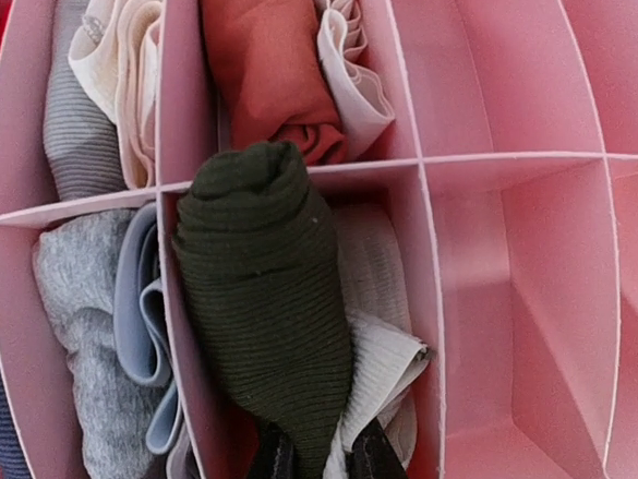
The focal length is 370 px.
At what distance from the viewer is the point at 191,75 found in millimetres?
102

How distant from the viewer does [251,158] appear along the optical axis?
0.066 meters

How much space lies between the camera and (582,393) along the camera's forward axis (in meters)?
0.096

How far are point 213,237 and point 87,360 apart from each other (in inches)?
2.47

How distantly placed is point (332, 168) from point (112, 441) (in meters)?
0.097

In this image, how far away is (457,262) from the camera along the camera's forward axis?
145mm

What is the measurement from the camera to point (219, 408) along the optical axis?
9.2cm

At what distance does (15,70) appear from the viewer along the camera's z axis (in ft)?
0.275

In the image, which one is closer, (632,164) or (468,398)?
(632,164)

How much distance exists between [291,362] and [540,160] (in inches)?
3.21

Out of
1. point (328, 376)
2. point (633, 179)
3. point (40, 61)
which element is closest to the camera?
point (328, 376)

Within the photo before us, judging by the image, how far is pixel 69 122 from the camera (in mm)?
94

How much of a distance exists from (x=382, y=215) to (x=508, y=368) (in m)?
0.100

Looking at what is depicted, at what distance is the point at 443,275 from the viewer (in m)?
0.144

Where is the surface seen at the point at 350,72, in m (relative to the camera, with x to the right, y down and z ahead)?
(0.009, -0.048, 0.099)

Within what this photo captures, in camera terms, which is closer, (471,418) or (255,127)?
(255,127)

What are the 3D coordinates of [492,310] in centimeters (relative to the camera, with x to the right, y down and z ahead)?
(7.4, 3.0, 14.5)

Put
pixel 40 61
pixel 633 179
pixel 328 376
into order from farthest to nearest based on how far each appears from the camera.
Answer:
pixel 633 179 → pixel 40 61 → pixel 328 376

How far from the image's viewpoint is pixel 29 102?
92 millimetres

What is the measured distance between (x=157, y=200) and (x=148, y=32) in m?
0.054

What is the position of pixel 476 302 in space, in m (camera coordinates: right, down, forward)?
(0.066, 0.026, 0.145)

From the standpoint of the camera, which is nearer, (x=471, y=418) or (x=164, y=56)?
(x=164, y=56)
